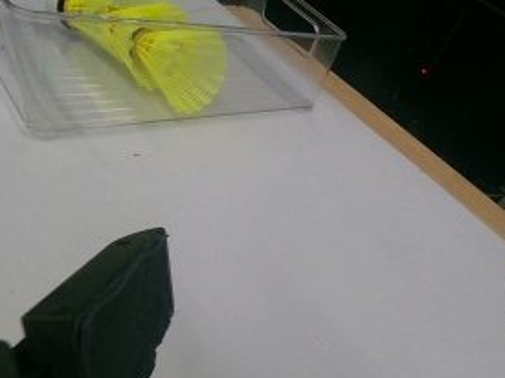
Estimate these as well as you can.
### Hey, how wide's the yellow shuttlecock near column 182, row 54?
Approx. 0.057 metres.

